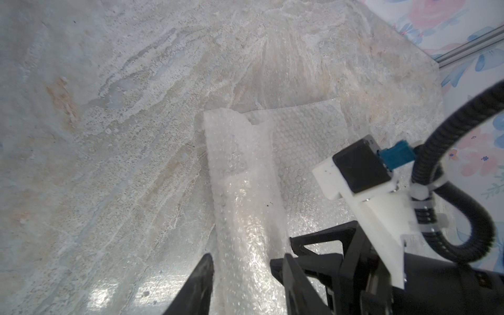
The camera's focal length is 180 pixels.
The bubble wrap at 300,128: left or right of the hand?
Answer: right
how far do the fingers have to go forward to get to the bubble wrap at 300,128
Measure in inches. Number only.
Answer: 9.6
